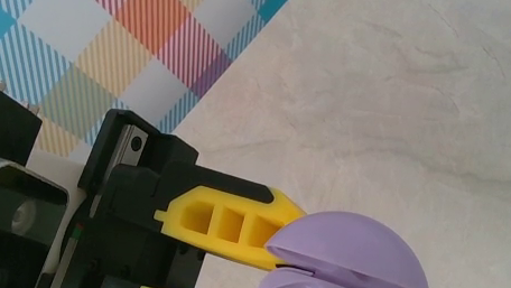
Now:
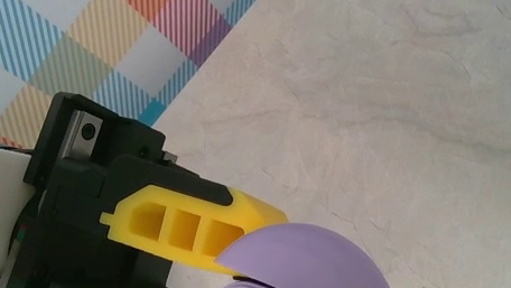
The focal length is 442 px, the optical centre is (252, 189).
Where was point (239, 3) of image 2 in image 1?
[239, 39]
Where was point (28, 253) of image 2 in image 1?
moved
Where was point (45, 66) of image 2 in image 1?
[52, 95]
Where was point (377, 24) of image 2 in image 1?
[371, 60]
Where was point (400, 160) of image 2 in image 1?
[394, 189]
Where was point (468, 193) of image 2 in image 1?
[459, 221]
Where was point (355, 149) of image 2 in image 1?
[351, 178]
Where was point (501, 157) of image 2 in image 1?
[489, 187]
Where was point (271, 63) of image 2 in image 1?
[270, 95]
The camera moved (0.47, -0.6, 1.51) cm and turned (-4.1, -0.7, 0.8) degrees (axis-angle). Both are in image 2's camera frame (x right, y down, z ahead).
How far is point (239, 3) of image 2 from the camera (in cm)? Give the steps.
In image 1: (239, 39)
Lens distortion: small
Corrected for the turn = (239, 39) rotated by (4.1, 0.7, -0.8) degrees = (242, 3)
Parallax in x = 242 − 239 = 3 px, too small to triangulate
Estimated depth ≈ 71.8 cm
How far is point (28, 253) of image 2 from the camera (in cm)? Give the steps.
In image 1: it moved, so can't triangulate
Estimated depth ≈ 13.7 cm
